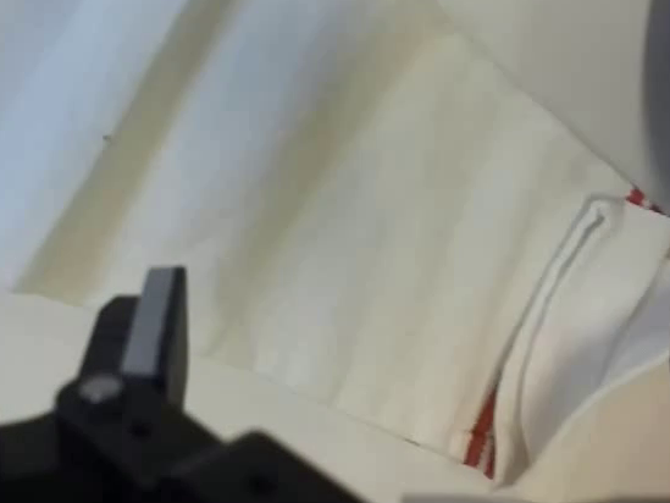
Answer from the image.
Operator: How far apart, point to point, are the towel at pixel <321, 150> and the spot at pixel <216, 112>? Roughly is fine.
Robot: In the real scene, the towel at pixel <321, 150> and the spot at pixel <216, 112> are separated by 43mm, point to point.
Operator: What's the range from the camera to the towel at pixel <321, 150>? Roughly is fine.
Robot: The depth of the towel at pixel <321, 150> is 303mm.
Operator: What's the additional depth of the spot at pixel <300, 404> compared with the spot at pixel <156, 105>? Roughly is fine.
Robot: Relative to the spot at pixel <156, 105>, the spot at pixel <300, 404> is further back by 84mm.
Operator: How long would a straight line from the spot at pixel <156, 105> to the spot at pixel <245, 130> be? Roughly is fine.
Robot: The real-world distance between the spot at pixel <156, 105> and the spot at pixel <245, 130> is approximately 32mm.
